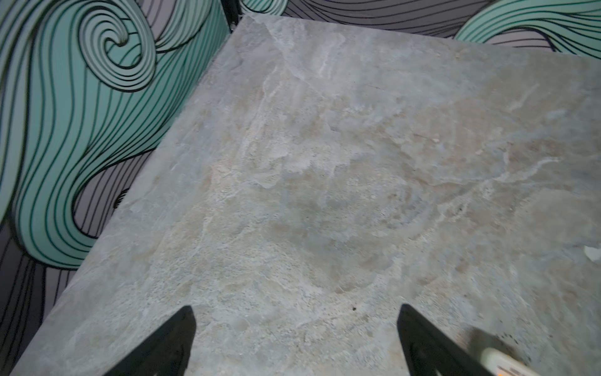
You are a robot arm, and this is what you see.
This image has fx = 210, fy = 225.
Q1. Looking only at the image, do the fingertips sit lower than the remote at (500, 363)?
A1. No

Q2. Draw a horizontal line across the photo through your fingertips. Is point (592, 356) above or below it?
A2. Below

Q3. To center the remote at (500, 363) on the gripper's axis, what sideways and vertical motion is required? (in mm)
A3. Right: 189 mm, down: 128 mm

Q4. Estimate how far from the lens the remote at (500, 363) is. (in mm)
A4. 193 mm

